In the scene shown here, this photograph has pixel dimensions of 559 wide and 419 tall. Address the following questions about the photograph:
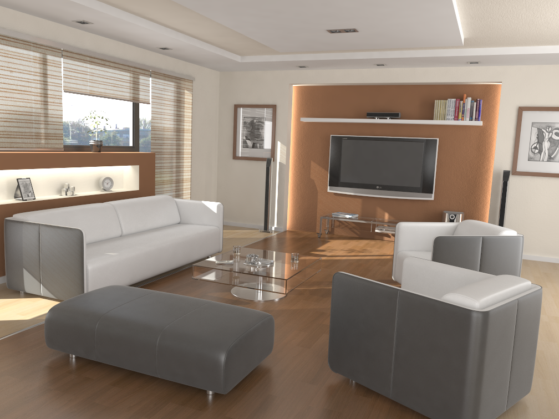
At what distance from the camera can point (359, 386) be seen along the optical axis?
2872mm

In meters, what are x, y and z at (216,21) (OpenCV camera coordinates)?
(-0.64, -1.92, 5.02)

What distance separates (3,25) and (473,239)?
462 centimetres

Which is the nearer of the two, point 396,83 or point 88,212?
point 88,212

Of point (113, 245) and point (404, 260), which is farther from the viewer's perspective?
point (113, 245)

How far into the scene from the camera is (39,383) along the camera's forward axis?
9.04 feet

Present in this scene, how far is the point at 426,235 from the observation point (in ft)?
16.2

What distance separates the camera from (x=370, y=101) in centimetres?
736

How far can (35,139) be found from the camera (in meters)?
4.86

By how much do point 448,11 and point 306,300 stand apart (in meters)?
2.72

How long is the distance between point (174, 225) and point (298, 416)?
3747mm

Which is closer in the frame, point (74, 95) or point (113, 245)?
point (113, 245)

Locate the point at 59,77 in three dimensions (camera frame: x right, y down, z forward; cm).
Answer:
(-227, -135, 506)

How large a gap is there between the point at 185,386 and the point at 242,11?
312 cm

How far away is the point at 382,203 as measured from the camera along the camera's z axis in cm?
745

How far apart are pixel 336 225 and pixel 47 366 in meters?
5.15

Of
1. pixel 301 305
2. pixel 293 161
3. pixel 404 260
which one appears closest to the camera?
pixel 404 260

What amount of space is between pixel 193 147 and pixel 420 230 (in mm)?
3921

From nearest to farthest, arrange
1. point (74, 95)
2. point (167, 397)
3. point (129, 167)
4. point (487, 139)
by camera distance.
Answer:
point (167, 397)
point (74, 95)
point (129, 167)
point (487, 139)

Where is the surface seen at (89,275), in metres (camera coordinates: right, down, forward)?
(-1.53, 0.53, 3.95)

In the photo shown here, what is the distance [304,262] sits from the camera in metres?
4.56

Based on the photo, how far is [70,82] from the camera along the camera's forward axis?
5.20 m

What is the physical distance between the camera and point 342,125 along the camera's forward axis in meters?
7.57
